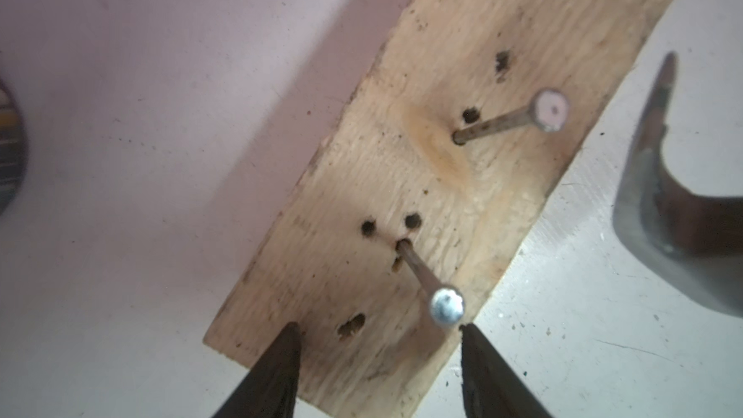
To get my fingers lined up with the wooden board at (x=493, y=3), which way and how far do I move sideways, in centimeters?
Approximately 3.9 centimeters right.
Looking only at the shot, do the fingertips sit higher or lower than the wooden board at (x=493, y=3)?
In the shot, the fingertips appear lower than the wooden board at (x=493, y=3).
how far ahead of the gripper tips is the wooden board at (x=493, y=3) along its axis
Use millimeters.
Roughly 50 millimeters ahead of the tips.
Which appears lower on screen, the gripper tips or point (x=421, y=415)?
Point (x=421, y=415) is lower in the image.
